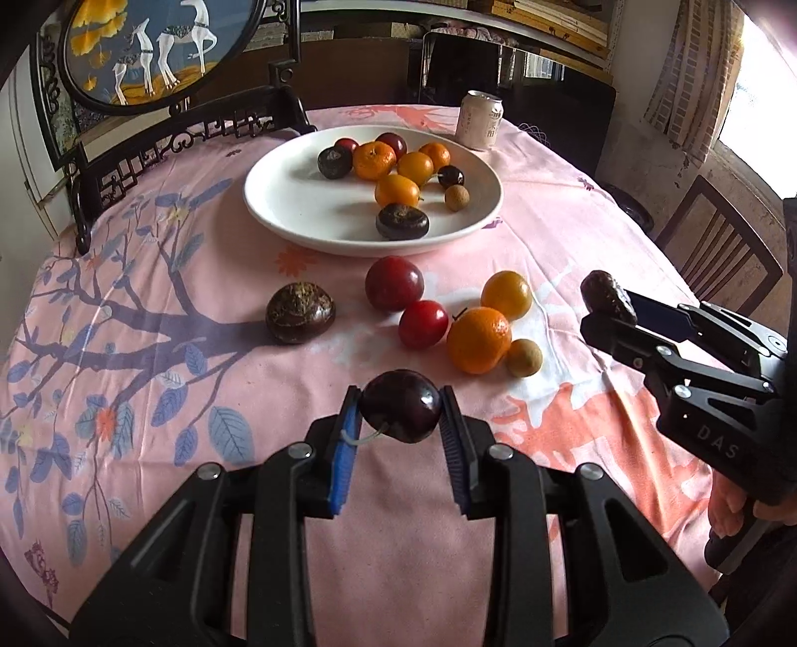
**In a selfie-style mirrored version of this photo, is the longan on the right side?
[a] yes
[b] no**
b

**Suppose we store range-from-camera for the dark cherry at [401, 413] and the longan. Which gets the maximum of the two ranges, the dark cherry at [401, 413] or the longan?
[a] the dark cherry
[b] the longan**
b

**With +z pointing forward from the camera, does the longan have the lesser z coordinate compared with the dark cherry at [401, 413]?
[a] no
[b] yes**
a

**After rotating the image a quarter turn to the right, would the longan sit below or above the dark cherry at [401, 413]?
[a] below
[b] above**
a

